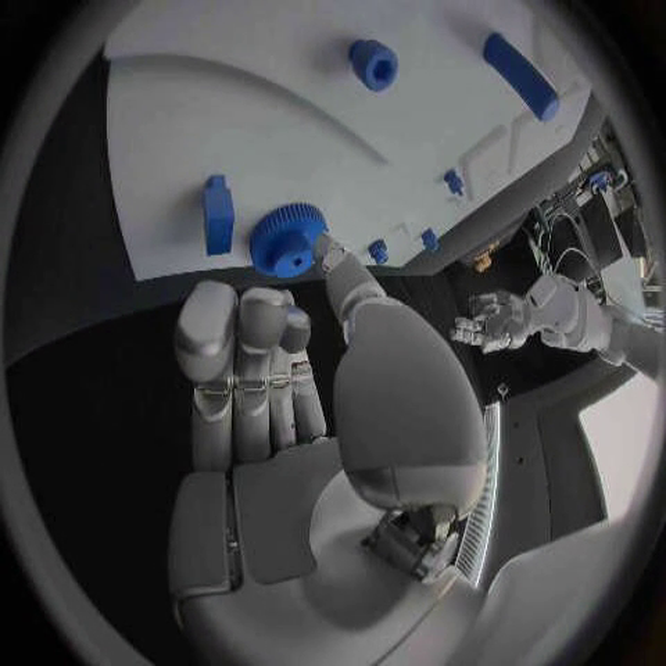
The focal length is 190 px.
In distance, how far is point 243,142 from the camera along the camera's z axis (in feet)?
0.220

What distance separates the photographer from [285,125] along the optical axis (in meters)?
0.069

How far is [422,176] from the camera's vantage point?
13.3cm

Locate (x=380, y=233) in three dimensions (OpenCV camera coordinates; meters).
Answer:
(0.062, -0.093, 0.203)

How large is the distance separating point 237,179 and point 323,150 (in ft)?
0.166

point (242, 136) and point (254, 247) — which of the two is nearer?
point (242, 136)

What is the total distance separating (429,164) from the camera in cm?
12.0

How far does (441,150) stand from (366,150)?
7.1cm

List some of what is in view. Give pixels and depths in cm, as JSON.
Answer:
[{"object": "small blue toothed plastic gear", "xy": [287, 240], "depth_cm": 11.9}]

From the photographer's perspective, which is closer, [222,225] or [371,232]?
[222,225]

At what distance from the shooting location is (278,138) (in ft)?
0.240

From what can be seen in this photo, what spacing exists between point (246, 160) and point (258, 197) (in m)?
0.025

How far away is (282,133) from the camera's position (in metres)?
0.072

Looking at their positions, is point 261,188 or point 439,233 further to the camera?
point 439,233

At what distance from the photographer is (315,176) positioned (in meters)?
0.105

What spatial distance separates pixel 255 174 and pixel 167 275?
0.095 m

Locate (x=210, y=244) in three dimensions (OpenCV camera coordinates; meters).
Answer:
(-0.055, -0.033, 0.074)

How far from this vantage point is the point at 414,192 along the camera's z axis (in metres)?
0.150
